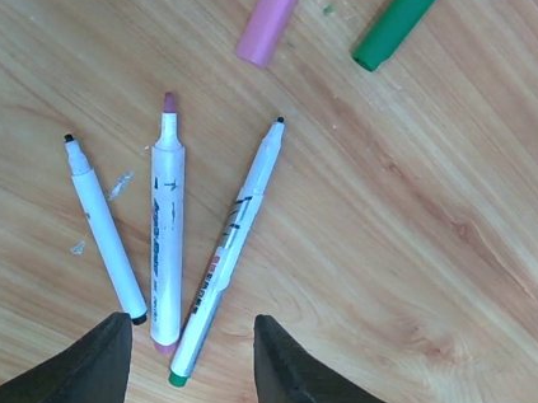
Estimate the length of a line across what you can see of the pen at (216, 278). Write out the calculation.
Actual size ≈ 12.9 cm
Edge pixels: (173, 384), (283, 118)
Size in the image = √((283 − 173)² + (384 − 118)²) = 288 px
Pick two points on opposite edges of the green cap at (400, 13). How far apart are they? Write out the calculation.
Actual size ≈ 1.2 cm
Edge pixels: (389, 5), (415, 24)
Size in the image = √((415 − 389)² + (24 − 5)²) = 32 px
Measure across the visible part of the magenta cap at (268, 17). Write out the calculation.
Actual size ≈ 1.2 cm
Edge pixels: (254, 11), (285, 25)
Size in the image = √((285 − 254)² + (25 − 11)²) = 34 px
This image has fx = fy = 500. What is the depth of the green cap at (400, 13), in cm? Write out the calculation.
Depth = focal length × actual size ÷ size in the image = 500 × 1.2 ÷ 32 = 18.8 cm
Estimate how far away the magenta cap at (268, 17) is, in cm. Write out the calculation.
Depth = focal length × actual size ÷ size in the image = 500 × 1.2 ÷ 34 = 17.6 cm
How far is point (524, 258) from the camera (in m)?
0.253
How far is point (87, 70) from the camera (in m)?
0.178
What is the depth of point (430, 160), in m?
0.219
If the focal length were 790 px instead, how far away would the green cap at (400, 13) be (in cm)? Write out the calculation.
Depth = focal length × actual size ÷ size in the image = 790 × 1.2 ÷ 32 = 29.6 cm
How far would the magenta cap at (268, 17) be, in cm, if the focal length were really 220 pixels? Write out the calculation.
Depth = focal length × actual size ÷ size in the image = 220 × 1.2 ÷ 34 = 7.8 cm
